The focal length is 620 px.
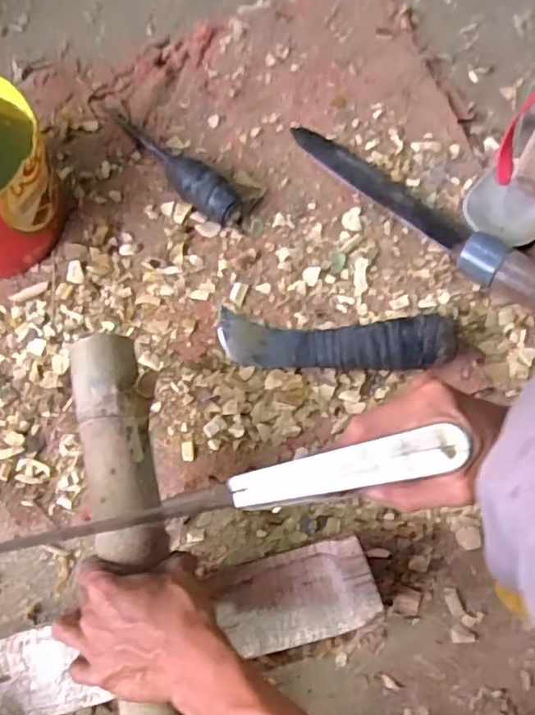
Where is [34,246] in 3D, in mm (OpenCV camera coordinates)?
(-213, -99, 576)

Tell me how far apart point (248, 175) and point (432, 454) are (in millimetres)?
393

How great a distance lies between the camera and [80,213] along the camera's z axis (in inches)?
23.94

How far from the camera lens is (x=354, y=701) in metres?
0.450

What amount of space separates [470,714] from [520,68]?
60.8cm

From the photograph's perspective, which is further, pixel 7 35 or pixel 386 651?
pixel 7 35

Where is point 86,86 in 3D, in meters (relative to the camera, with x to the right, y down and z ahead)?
(-0.187, -0.275, 0.675)

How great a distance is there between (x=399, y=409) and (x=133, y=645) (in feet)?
0.695

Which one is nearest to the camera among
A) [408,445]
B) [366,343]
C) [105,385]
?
[408,445]

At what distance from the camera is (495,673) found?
1.495ft

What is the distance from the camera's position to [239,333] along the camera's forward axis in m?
0.558

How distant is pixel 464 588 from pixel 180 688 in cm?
25.6

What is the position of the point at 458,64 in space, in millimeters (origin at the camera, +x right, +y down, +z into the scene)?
(192, -291, 677)

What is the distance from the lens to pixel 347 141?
25.26 inches

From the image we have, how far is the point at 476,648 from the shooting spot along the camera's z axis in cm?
46.3

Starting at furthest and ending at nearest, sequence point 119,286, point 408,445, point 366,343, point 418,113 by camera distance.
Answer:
point 418,113 → point 119,286 → point 366,343 → point 408,445

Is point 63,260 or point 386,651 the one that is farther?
point 63,260

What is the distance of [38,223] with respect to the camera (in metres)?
0.561

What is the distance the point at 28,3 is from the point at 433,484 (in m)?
0.692

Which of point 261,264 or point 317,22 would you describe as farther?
point 317,22

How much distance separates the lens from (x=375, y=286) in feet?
1.885

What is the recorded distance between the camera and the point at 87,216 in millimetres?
606

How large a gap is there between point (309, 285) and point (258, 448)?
0.513 feet
